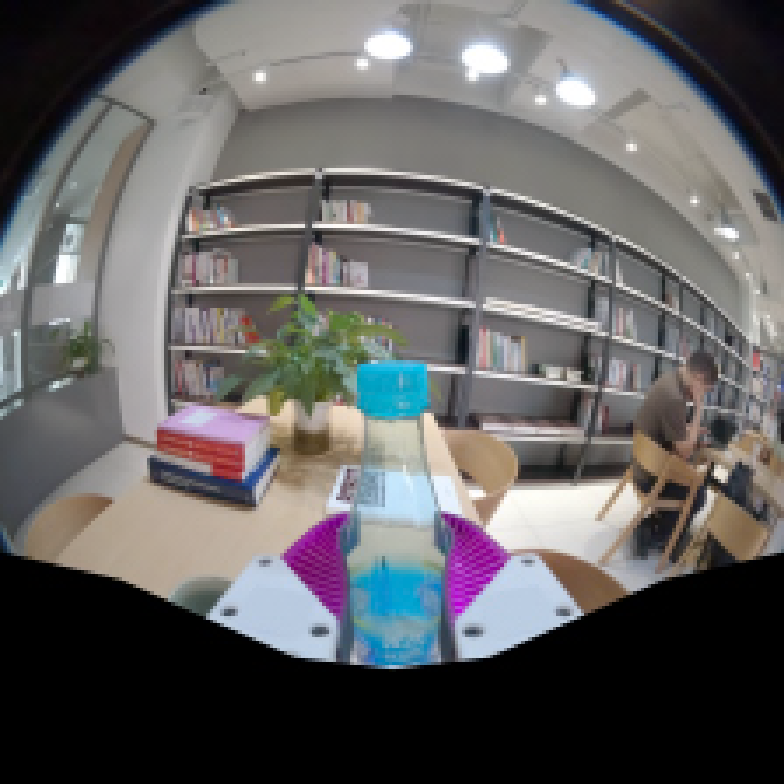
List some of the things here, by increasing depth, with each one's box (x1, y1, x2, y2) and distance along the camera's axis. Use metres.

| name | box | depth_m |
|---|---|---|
| green cup | [168, 578, 231, 616] | 0.198 |
| wooden chair | [511, 550, 626, 612] | 0.351 |
| hardcover book | [147, 448, 280, 508] | 0.465 |
| hardcover book | [158, 406, 270, 452] | 0.498 |
| white book | [326, 466, 462, 518] | 0.522 |
| green potted plant | [217, 294, 406, 455] | 0.547 |
| wooden chair | [441, 430, 518, 525] | 0.990 |
| white book | [346, 259, 368, 287] | 1.871 |

